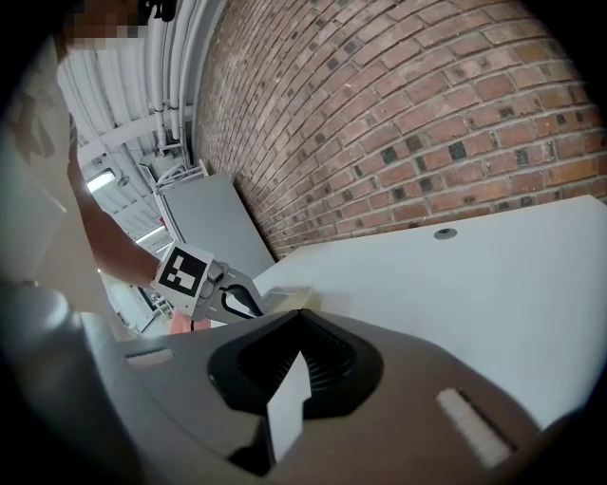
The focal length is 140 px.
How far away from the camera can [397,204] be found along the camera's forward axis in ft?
1.293

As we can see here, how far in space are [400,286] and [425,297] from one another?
0.173 ft

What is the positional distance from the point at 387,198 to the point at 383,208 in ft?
0.117

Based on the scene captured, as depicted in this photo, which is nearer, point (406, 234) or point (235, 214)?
point (406, 234)

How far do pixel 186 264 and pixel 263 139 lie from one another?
74.1 cm

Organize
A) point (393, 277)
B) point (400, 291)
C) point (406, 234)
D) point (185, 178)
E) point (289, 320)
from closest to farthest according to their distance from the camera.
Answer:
1. point (289, 320)
2. point (400, 291)
3. point (393, 277)
4. point (406, 234)
5. point (185, 178)

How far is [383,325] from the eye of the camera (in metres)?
0.179

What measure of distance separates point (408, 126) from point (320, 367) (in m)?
0.501

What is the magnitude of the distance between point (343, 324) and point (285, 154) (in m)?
0.699

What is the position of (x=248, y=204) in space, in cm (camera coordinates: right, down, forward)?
(-45.7, -31.4, 112.4)

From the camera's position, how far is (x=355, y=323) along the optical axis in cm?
8.1

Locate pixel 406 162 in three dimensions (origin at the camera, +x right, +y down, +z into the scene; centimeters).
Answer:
(28.5, -22.2, 31.7)

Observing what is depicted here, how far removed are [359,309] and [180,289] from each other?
0.277 metres

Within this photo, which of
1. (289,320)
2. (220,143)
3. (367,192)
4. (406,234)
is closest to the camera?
(289,320)

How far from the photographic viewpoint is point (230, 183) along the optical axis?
39.22 inches

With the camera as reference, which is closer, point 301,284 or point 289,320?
point 289,320

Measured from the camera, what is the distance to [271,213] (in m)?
0.938

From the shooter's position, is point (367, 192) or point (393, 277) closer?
point (393, 277)

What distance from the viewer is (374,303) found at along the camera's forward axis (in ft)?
0.743

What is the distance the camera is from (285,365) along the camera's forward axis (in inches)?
3.11

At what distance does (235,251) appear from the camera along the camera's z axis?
961 mm

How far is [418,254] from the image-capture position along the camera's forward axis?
26.6cm

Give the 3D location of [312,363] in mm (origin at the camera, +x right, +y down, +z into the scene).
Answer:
(6, 84, 82)
